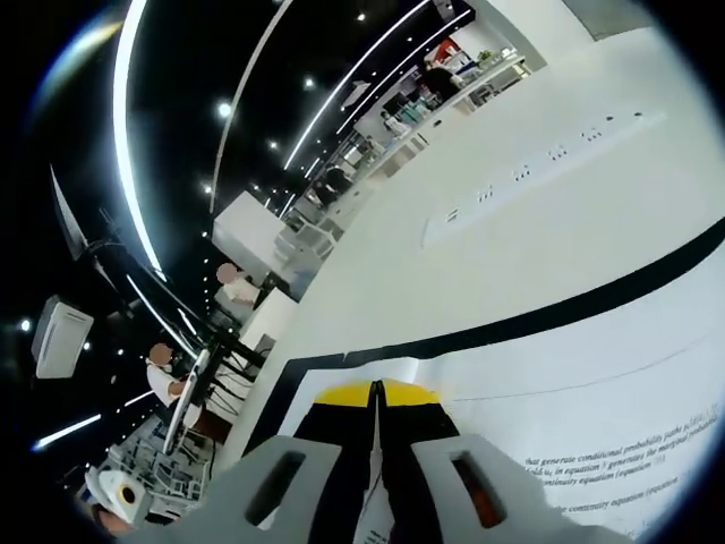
Query: Find the real distance, not the image one, between the spot at pixel [284, 211] and the spot at pixel [519, 100].
Options: 5.06 m | 9.78 m | 2.62 m
Result: 5.06 m
Query: Which sits further from the lens, the spot at pixel [519, 100] or the spot at pixel [284, 211]?
Options: the spot at pixel [284, 211] | the spot at pixel [519, 100]
Result: the spot at pixel [284, 211]
Query: Of the spot at pixel [281, 297] and the spot at pixel [229, 142], which sits deeper in the scene?
Options: the spot at pixel [281, 297] | the spot at pixel [229, 142]
Result: the spot at pixel [229, 142]
Query: For this image, determine the depth of the spot at pixel [280, 299].
Options: 3.50 m | 1.87 m
Result: 1.87 m
Query: Who's farther from the camera here, the spot at pixel [265, 263] or the spot at pixel [406, 388]?
Options: the spot at pixel [265, 263] | the spot at pixel [406, 388]
Result: the spot at pixel [265, 263]
